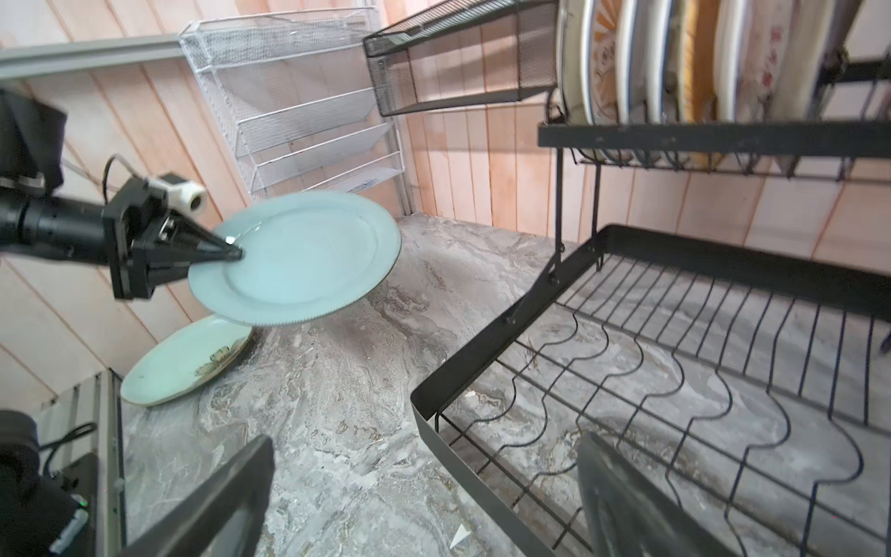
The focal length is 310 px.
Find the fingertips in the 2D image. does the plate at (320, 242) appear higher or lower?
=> higher
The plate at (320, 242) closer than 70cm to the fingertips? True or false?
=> true
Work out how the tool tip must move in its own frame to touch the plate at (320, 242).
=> 11.6cm left, 4.5cm down, 27.7cm forward
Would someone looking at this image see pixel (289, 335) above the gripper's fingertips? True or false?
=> true
